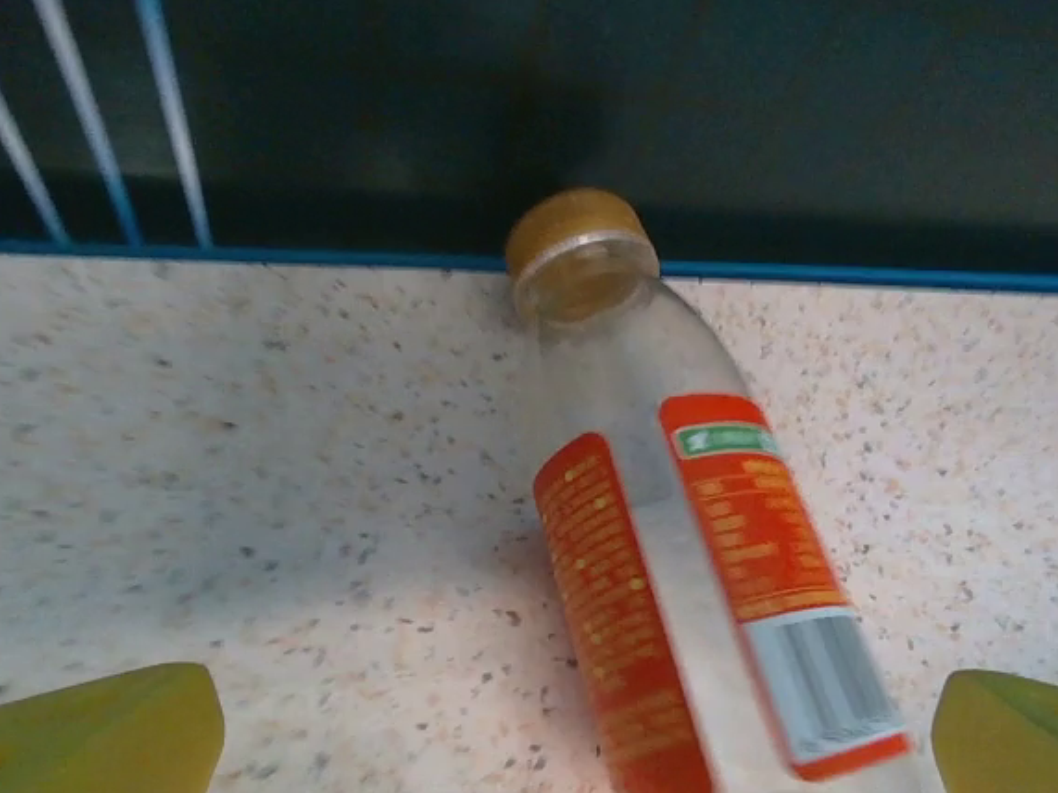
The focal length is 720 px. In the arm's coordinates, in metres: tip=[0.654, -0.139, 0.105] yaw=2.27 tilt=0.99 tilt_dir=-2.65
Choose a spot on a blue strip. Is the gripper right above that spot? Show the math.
Blue strip: at (899, 278)
Going straight down, the gripper lands at: (467, 751)
Error right in the image ~ 0.158 m
Error up in the image ~ 0.177 m
Image right, in the arm's axes = (cos(yaw), sin(yaw)) = (cos(2.27), sin(2.27)) = (-0.644, 0.765)
Image up, in the arm's axes = (-sin(yaw), cos(yaw)) = (-0.765, -0.644)
Move = error right * image right + error up * image up = 0.158 * (-0.644, 0.765) + 0.177 * (-0.765, -0.644) = (-0.237, 0.007) m
Goal = tip + move = (0.654, -0.139) + (-0.237, 0.007) = (0.417, -0.132) m
Length of the move = sqrt((-0.237)**2 + 0.007**2) = 0.237 m
Lined up (within 0.02 m)? 0.237 >= 0.02, so no
